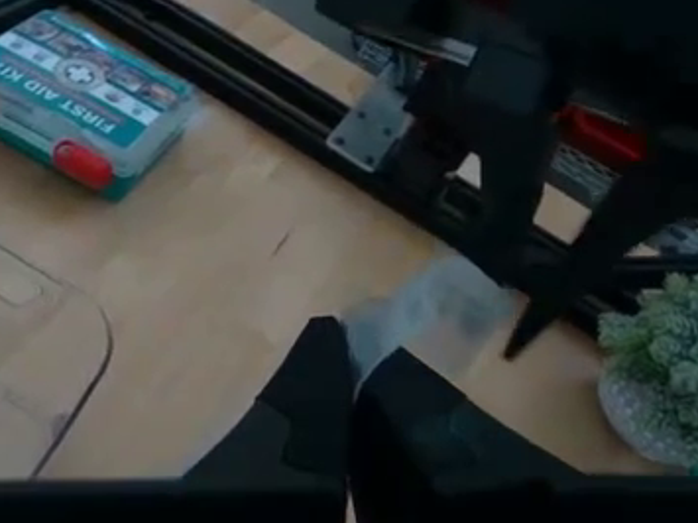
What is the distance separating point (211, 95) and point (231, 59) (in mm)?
51

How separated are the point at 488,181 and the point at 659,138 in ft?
0.154

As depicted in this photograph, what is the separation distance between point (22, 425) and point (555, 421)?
0.376 metres

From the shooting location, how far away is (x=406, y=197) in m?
0.568

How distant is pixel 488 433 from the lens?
0.225 feet

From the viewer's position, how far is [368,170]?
1.852 feet

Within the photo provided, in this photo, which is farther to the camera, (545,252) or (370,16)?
(545,252)

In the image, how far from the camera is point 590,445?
0.505 m

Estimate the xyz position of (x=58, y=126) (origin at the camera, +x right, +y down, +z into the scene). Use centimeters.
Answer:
(-19.9, -9.2, 41.2)

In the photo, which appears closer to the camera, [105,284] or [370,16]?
[370,16]

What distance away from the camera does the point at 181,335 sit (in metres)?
0.410

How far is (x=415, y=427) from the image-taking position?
69 millimetres

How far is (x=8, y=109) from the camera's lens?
408 mm

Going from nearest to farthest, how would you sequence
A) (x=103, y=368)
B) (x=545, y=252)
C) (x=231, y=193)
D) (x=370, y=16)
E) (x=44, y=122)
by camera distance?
(x=370, y=16) → (x=103, y=368) → (x=44, y=122) → (x=231, y=193) → (x=545, y=252)

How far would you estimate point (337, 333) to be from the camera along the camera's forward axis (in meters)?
0.098

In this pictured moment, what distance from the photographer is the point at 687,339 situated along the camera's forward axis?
440 millimetres

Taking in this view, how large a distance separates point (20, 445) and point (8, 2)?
38.6 centimetres

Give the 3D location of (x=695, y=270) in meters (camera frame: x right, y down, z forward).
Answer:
(0.260, 0.006, 0.510)

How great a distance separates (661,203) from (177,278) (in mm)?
324

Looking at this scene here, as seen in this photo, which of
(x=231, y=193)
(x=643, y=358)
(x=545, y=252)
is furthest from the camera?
(x=545, y=252)

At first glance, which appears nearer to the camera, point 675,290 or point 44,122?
point 44,122

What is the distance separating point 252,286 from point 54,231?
14.3cm

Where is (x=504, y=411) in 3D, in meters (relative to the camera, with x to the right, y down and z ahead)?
(0.113, 0.111, 0.490)
